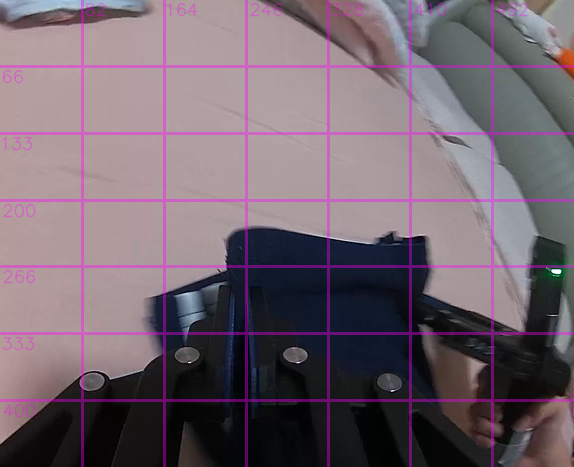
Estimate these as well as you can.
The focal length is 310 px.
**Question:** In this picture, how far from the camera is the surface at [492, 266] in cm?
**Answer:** about 57.1 cm

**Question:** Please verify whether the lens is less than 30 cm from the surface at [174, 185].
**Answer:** yes

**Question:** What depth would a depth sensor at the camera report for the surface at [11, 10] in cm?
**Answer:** about 15.6 cm

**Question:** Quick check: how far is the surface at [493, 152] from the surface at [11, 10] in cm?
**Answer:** about 130.3 cm

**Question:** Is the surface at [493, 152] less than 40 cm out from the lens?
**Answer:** no

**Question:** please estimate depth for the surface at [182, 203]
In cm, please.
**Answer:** about 20.9 cm

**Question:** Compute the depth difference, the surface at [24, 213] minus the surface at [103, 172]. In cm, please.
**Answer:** about -4.6 cm

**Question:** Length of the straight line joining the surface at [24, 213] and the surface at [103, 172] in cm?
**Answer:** about 6.4 cm

